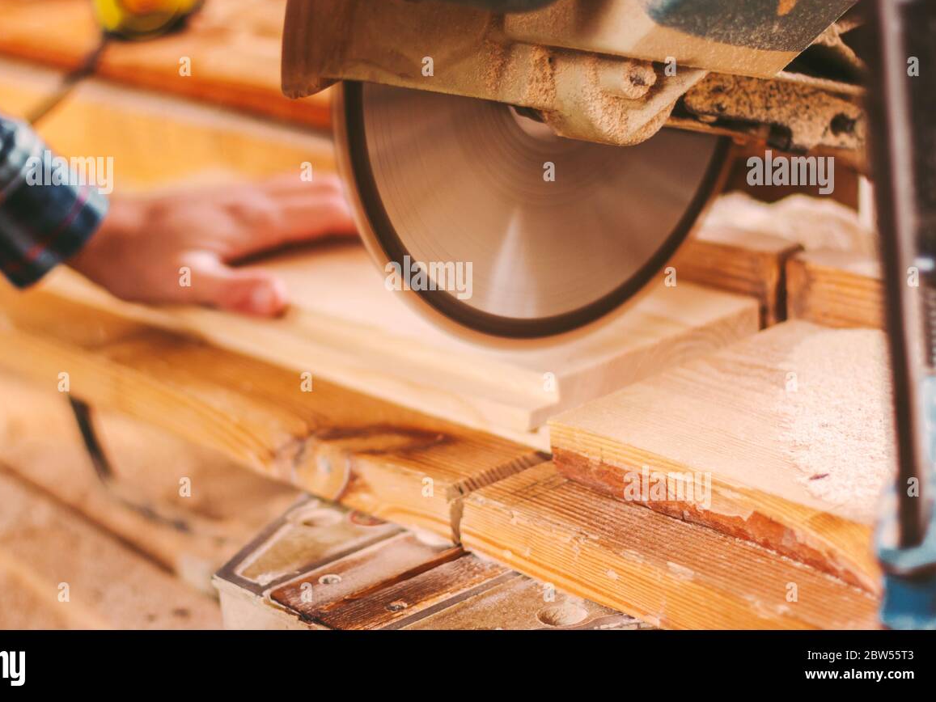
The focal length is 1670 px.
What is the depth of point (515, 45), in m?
0.95
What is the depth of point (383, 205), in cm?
105.0
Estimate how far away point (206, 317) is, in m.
1.25
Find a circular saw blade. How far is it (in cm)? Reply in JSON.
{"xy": [512, 208], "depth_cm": 108.4}
